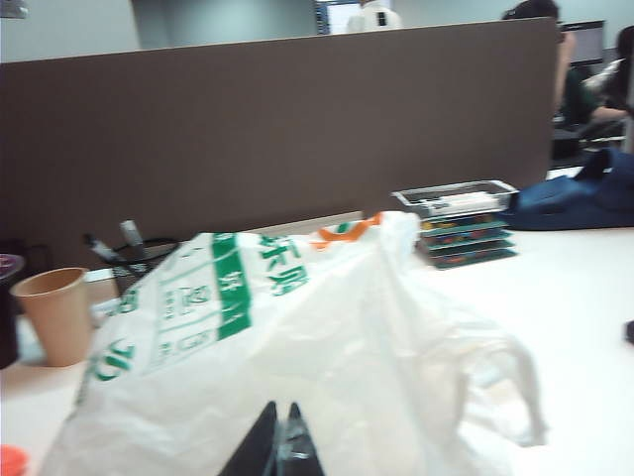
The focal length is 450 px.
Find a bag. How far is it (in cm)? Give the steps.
Position in the image: (318, 321)
Edge pixels: (93, 344), (518, 344)
Span in pixels = 518 - 93 = 425 px
Physical span: about 25.5 cm
Distance = focal length * physical span / span in pixels = 450 * 25.5 / 425 = 27.0 cm
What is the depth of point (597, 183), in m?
0.741
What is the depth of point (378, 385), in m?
0.263
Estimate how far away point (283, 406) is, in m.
0.245
